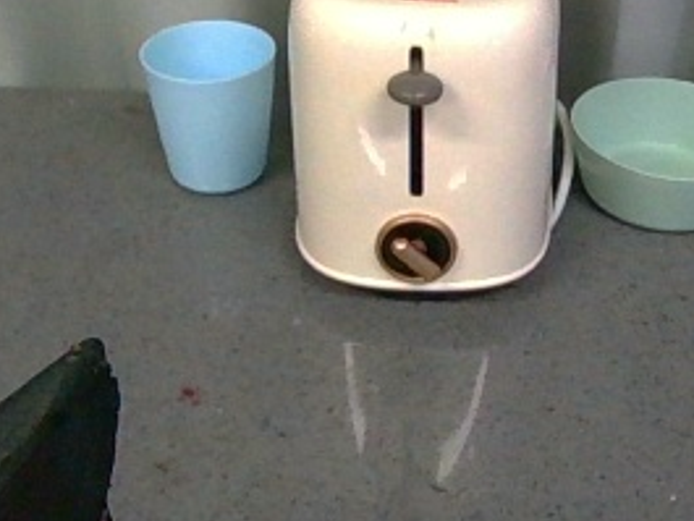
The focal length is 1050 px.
Q: Between the surface at x=205, y=312 and the surface at x=223, y=195, which is at greater depth?
A) the surface at x=223, y=195
B) the surface at x=205, y=312
A: A
Q: Find the distance between the surface at x=223, y=195 and the surface at x=58, y=51.
A) 21.0 cm
B) 40.3 cm
A: A
Q: Let me know the depth of the surface at x=553, y=464.
A) 5.8 cm
B) 45.9 cm
C) 23.0 cm
D) 11.5 cm
A: B
Q: Work out how far the surface at x=210, y=349 is from the camera's viewpoint.
A) 11.7 cm
B) 24.9 cm
C) 52.8 cm
A: C
Q: Which is closest to the camera between the surface at x=347, y=359 and the surface at x=58, y=51?
A) the surface at x=58, y=51
B) the surface at x=347, y=359
A: B
